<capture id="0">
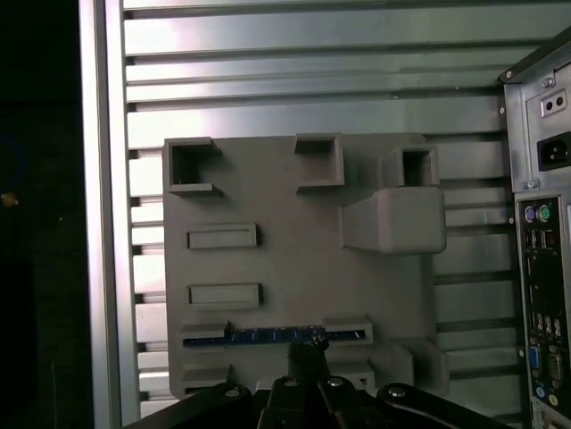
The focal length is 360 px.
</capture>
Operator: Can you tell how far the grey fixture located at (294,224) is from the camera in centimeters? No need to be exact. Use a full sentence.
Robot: The grey fixture located at (294,224) has a depth from the camera of 29 cm.
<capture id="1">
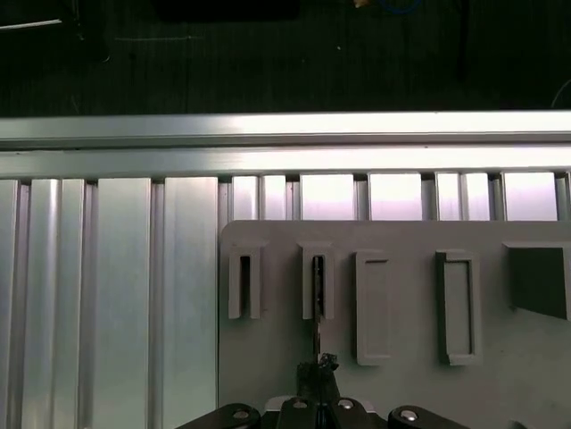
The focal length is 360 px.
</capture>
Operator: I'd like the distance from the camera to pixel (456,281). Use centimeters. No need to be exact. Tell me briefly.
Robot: The distance between the lens and pixel (456,281) is 19 cm.
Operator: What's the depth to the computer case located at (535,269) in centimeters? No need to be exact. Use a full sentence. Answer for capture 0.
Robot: The photo places the computer case located at (535,269) at a depth of 27 cm.
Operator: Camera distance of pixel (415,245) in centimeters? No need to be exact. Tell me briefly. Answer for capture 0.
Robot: Pixel (415,245) appears at a camera distance of 15 cm.
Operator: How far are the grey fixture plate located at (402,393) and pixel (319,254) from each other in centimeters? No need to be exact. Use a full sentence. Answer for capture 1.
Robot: In the real scene, the grey fixture plate located at (402,393) and pixel (319,254) are separated by 9 cm, point to point.
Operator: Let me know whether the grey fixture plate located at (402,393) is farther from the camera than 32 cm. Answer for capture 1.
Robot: no
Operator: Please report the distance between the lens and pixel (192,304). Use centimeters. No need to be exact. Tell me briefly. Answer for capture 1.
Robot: The distance between the lens and pixel (192,304) is 20 cm.
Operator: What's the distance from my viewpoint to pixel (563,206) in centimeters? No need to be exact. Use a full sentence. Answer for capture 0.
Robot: Relative to the camera, pixel (563,206) sits at a depth of 24 cm.
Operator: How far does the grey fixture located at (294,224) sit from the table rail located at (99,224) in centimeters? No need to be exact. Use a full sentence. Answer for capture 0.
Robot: A straight line from the table rail located at (99,224) to the grey fixture located at (294,224) would be 16 cm long.
